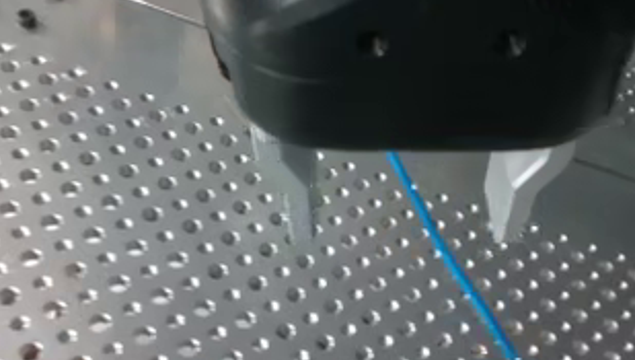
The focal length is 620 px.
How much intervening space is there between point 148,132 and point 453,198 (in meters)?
0.178

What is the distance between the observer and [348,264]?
32.8 cm

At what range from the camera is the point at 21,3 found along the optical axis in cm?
37.5

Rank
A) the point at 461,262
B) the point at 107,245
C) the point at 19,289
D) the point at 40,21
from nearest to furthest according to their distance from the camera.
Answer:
the point at 19,289 → the point at 107,245 → the point at 461,262 → the point at 40,21

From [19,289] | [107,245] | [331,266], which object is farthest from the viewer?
[331,266]

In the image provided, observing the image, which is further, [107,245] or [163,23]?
[163,23]

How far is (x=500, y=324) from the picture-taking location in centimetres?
32.9

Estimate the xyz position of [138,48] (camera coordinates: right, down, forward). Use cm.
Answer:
(-10.4, -7.7, 37.7)

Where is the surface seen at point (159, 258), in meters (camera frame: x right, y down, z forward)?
(-0.076, 0.038, 0.305)

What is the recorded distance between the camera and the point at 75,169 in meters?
0.321

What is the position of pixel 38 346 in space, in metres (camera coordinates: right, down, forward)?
(-0.117, 0.070, 0.271)

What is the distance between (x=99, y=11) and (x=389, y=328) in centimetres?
25.2

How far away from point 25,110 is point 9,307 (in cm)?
11.1

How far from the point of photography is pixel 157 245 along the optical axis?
1.012ft

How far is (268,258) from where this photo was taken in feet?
1.046

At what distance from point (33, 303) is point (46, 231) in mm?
36

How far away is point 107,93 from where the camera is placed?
0.353 meters

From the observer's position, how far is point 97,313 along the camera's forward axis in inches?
11.16

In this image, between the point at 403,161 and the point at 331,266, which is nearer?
the point at 331,266

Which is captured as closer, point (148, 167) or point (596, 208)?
point (148, 167)

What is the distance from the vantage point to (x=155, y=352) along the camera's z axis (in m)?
0.280

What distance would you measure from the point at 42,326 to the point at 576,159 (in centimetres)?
33.6

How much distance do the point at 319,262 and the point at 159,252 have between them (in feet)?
0.261
